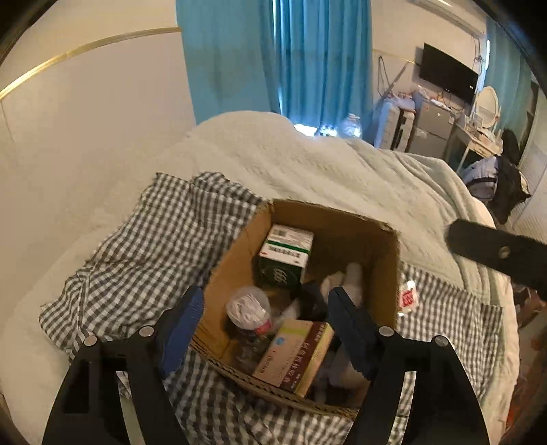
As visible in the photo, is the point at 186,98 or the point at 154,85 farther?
the point at 186,98

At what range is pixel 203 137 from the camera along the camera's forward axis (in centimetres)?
65.5

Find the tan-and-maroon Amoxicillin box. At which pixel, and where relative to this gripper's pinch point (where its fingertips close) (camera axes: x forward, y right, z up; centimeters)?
(294, 356), offset (10.0, 3.6, -11.7)

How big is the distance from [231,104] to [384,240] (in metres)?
1.257

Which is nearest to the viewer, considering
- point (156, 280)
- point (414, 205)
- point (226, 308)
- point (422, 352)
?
point (422, 352)

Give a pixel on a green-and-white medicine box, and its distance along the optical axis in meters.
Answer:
[285, 253], 0.334 meters

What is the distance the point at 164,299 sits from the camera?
0.341 metres

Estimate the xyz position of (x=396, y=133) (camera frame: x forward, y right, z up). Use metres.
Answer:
(1.499, 1.206, 0.929)

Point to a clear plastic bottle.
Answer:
(248, 308)

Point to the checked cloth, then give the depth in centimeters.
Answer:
[154, 240], 39.7 centimeters

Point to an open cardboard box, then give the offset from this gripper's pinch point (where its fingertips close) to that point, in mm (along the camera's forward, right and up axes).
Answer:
(342, 219), offset (191, 123, 59)

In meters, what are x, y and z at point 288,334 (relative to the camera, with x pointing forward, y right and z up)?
(0.264, 0.032, -0.137)

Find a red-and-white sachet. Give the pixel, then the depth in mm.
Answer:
(407, 298), 356 mm

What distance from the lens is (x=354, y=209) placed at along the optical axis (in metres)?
0.479

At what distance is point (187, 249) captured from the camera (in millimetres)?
436

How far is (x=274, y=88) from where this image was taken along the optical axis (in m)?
1.618

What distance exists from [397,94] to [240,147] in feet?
6.398

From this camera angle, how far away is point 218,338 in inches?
10.88

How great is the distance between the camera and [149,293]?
334 millimetres

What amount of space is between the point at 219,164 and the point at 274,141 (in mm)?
215

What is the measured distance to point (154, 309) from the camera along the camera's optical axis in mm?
310

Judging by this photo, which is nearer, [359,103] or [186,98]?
[186,98]

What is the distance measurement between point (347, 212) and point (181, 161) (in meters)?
0.460
